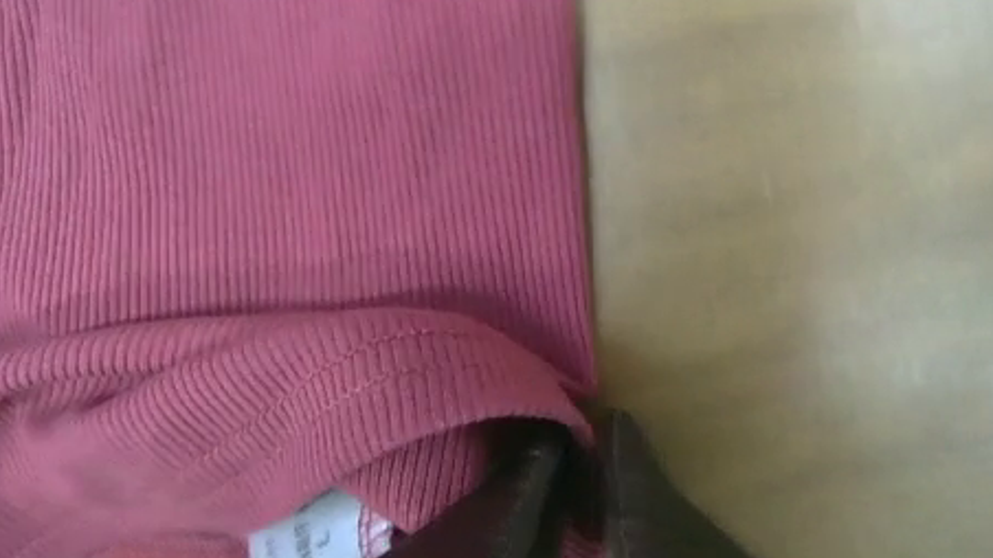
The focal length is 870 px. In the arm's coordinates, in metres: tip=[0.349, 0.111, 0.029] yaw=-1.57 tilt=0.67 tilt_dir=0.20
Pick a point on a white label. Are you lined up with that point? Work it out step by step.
White label: at (308, 545)
Where the gripper would land if lowered straight down: (584, 436)
Gap right in the picture ≈ -0.045 m
Gap up in the picture ≈ -0.016 m
Picture right, in the arm's axes = (cos(yaw), sin(yaw)) = (cos(-1.57), sin(-1.57)) = (0.001, -1.000)
Picture up, in the arm's axes = (-sin(yaw), cos(yaw)) = (1.000, 0.001)
Move = gap right * picture right + gap up * picture up = -0.045 * (0.001, -1.000) + (-0.016) * (1.000, 0.001) = (-0.016, 0.045) m
New position = tip + move = (0.349, 0.111) + (-0.016, 0.045) = (0.333, 0.156) m
Distance to move = sqrt((-0.016)^2 + 0.045^2) = 0.048 m
Lined up (within 0.02 m)? 0.048 >= 0.02, so no
